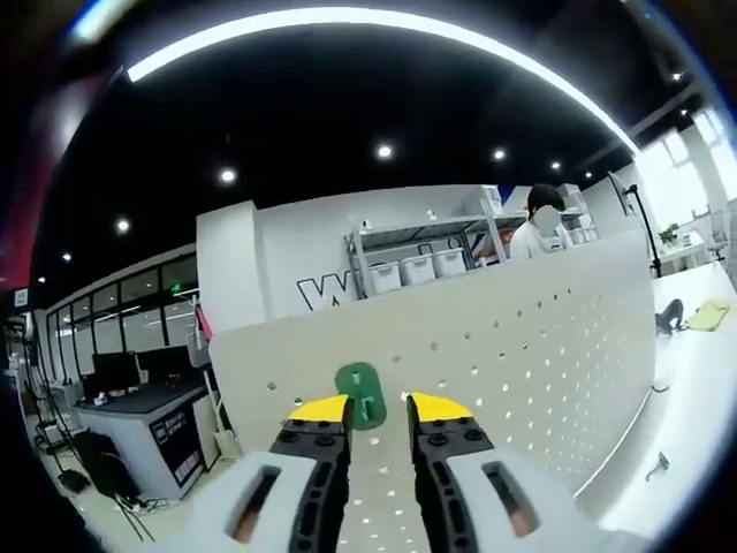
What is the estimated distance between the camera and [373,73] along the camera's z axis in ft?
5.030

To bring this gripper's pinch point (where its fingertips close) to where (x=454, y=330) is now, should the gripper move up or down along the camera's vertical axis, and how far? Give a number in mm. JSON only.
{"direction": "up", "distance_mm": 19}

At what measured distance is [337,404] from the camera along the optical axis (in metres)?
0.100

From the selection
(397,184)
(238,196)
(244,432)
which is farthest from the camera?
(397,184)

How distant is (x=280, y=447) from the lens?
0.065 m

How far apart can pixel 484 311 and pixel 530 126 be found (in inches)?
145.54

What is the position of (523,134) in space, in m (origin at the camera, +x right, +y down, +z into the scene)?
(2.115, -2.102, 2.507)

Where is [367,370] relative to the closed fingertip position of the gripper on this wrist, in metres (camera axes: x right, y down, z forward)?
(-0.001, 0.002, 0.013)

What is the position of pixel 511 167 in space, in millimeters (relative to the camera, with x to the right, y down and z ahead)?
(2292, -1911, 3273)

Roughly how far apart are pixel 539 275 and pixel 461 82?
2.601m

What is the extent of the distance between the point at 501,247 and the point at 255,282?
2566mm

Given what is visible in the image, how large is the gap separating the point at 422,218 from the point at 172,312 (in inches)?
143.08

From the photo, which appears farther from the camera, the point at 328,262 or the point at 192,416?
the point at 328,262

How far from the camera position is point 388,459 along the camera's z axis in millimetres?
130

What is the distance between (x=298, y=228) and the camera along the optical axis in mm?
2643

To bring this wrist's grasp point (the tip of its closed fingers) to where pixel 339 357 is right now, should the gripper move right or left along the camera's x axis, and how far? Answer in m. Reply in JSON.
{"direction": "left", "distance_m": 0.018}

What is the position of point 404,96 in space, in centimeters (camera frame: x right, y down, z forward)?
(29.3, -180.6, 185.1)

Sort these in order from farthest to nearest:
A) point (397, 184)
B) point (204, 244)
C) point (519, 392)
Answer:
point (397, 184) > point (204, 244) > point (519, 392)

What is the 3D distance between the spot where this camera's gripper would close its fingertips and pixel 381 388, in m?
0.021

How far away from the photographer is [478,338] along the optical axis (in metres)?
0.154

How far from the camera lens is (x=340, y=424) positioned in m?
0.084

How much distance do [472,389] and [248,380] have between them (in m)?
0.147

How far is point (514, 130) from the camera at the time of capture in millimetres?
2438

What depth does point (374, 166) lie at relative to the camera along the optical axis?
281.9 centimetres

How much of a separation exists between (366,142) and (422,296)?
9.014 feet

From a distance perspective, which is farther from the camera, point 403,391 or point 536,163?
point 536,163
